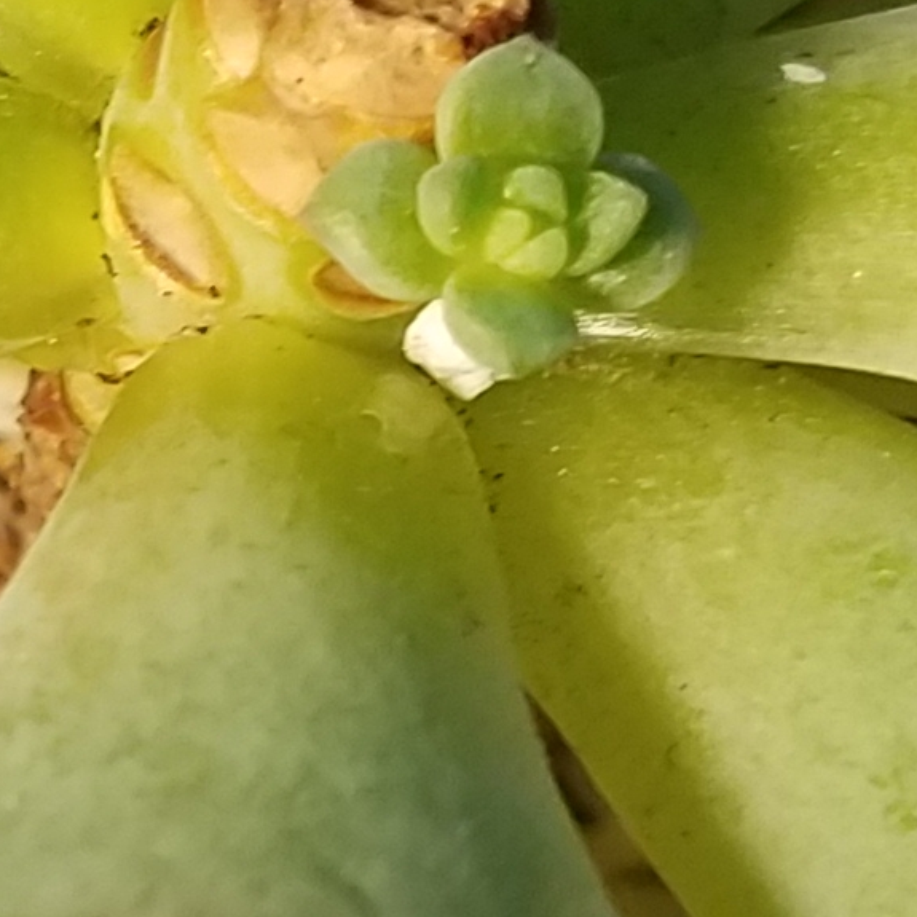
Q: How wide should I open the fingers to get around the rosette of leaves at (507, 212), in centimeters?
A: 1.3 cm
